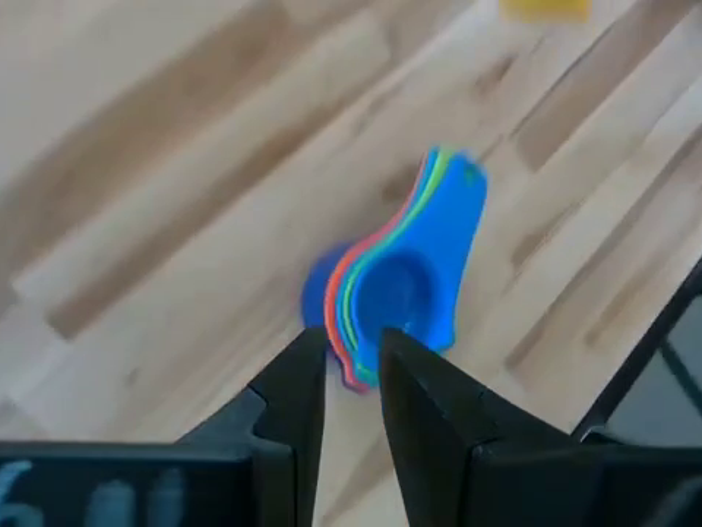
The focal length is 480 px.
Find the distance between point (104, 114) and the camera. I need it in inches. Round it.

Around 10 in.

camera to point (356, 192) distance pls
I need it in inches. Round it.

Around 13 in.

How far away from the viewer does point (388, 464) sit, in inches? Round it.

Around 13 in.

